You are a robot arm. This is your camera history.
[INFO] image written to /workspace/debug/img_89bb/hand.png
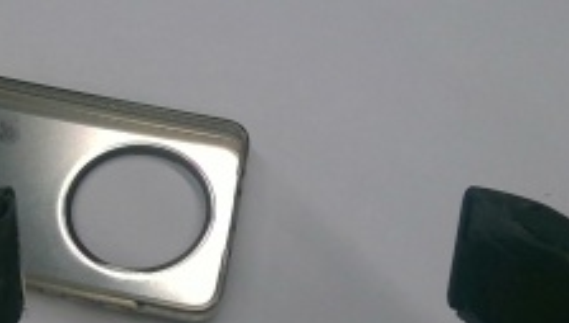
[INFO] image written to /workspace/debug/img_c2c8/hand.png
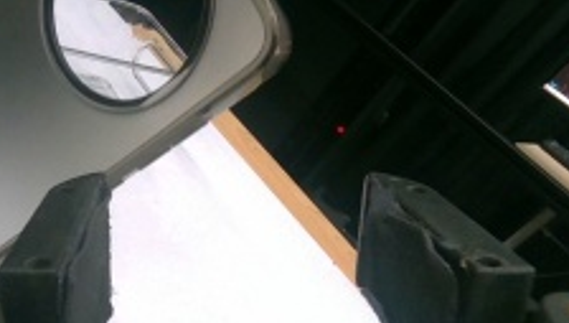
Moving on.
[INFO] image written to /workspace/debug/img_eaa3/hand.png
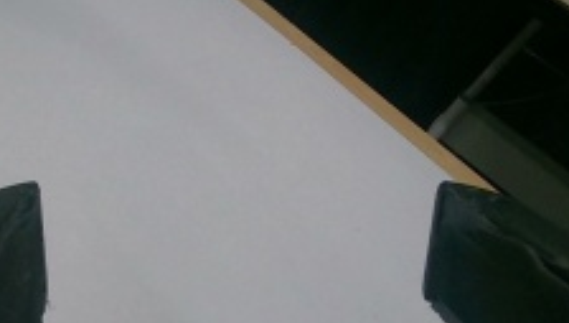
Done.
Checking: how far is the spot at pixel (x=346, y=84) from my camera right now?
About 0.548 metres
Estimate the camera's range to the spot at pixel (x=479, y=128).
About 1.729 metres
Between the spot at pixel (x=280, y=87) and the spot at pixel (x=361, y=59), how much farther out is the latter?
About 1.452 metres
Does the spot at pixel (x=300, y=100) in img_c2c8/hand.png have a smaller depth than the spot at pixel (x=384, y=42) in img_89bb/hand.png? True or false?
False
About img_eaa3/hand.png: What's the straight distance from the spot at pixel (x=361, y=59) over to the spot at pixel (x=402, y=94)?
About 0.180 metres
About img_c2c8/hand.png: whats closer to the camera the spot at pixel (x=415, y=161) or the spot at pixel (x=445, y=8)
The spot at pixel (x=445, y=8)
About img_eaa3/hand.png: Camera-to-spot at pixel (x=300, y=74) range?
About 0.448 metres
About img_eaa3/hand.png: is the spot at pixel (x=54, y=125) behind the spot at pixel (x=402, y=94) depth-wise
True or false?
False
